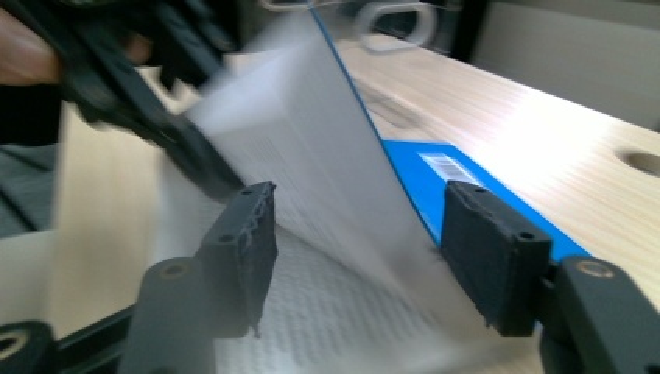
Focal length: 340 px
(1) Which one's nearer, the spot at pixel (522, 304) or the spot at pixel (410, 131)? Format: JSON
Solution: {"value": "spot at pixel (522, 304)"}
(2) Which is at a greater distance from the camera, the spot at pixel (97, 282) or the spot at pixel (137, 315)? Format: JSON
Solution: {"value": "spot at pixel (97, 282)"}
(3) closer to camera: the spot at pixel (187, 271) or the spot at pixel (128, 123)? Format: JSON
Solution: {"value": "spot at pixel (187, 271)"}
